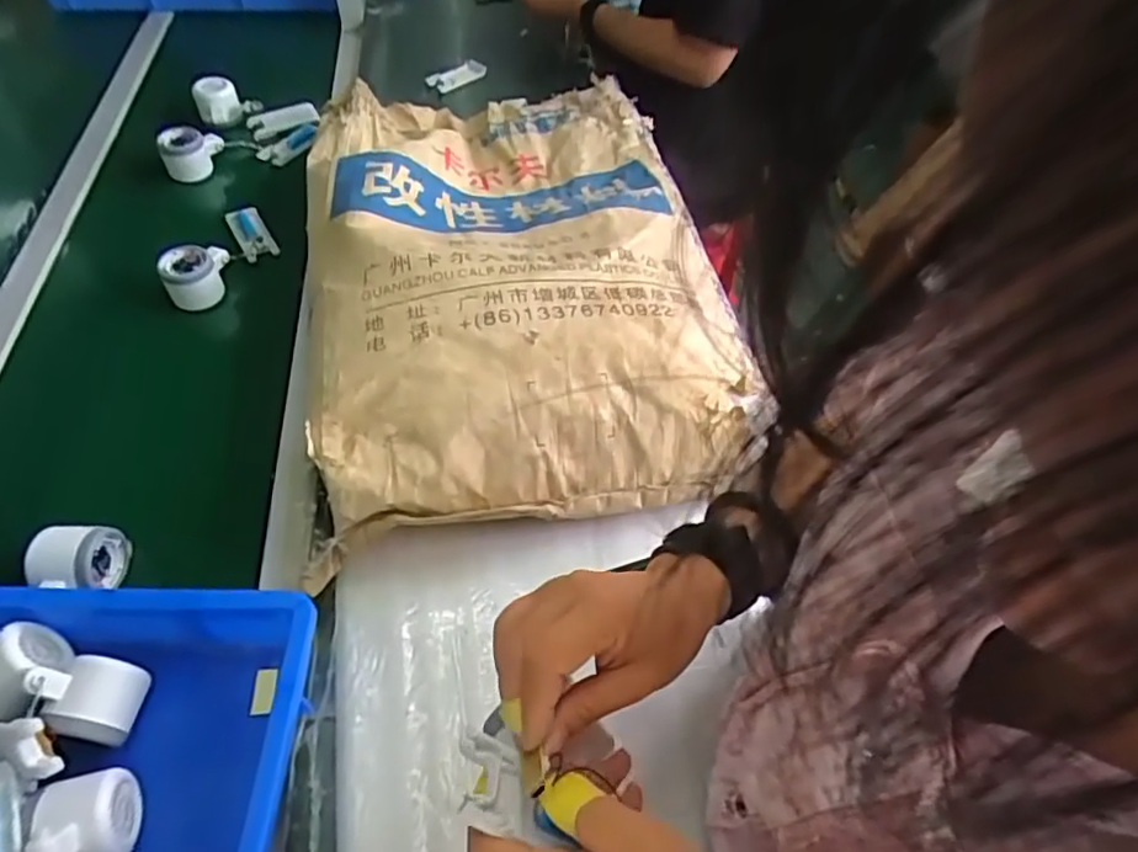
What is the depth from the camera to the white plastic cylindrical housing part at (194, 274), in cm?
81.8
